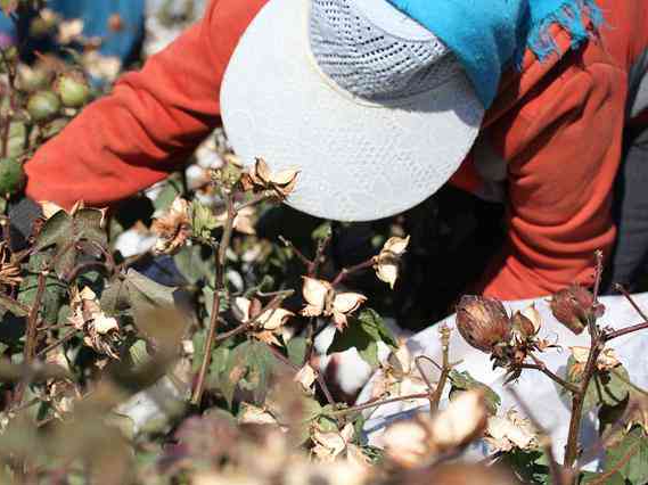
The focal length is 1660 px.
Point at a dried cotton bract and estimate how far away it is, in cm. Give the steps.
Location: (437, 432)
Edges: (388, 455), (485, 408)
Size in the image = sqrt((485 - 388)**2 + (455 - 408)**2) = 108 px
Real size ~ 7.3 cm
Distance = focal length * real size / size in the image = 1660 * 7.3 / 108 = 112.2 cm
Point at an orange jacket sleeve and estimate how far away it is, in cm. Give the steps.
Location: (558, 180)
Edges: (531, 296), (588, 57)
Size in the image = sqrt((588 - 531)**2 + (296 - 57)**2) = 246 px
Real size ~ 33.5 cm
Distance = focal length * real size / size in the image = 1660 * 33.5 / 246 = 226.1 cm
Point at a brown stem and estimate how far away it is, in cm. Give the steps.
Location: (588, 373)
Edges: (569, 467), (601, 253)
Size in the image = sqrt((601 - 569)**2 + (467 - 253)**2) = 216 px
Real size ~ 21.4 cm
Distance = focal length * real size / size in the image = 1660 * 21.4 / 216 = 164.5 cm
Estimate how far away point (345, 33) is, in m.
1.919
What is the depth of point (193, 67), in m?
2.235
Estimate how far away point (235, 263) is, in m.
2.472
